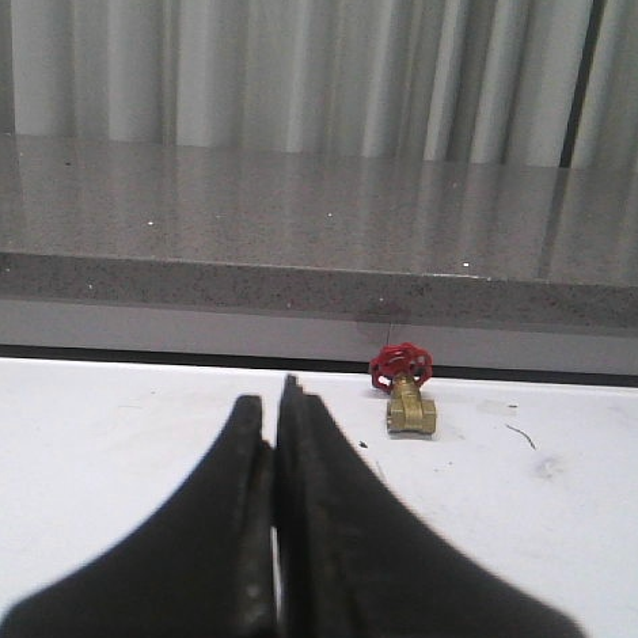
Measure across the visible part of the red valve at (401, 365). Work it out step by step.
Real size ≈ 5.1 cm
Opposite edges: (369, 371), (432, 360)
Size in pixels = √((432 - 369)² + (371 - 360)²) = 64 px
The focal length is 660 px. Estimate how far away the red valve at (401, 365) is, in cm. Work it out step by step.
Distance from the camera = focal length · real size / size in pixels = 660 · 5.1 / 64 = 52.6 cm
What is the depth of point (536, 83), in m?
1.132
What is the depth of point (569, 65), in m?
1.106
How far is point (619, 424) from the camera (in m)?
0.531
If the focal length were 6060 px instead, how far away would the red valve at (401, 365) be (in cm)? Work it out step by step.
Distance from the camera = focal length · real size / size in pixels = 6060 · 5.1 / 64 = 482.9 cm
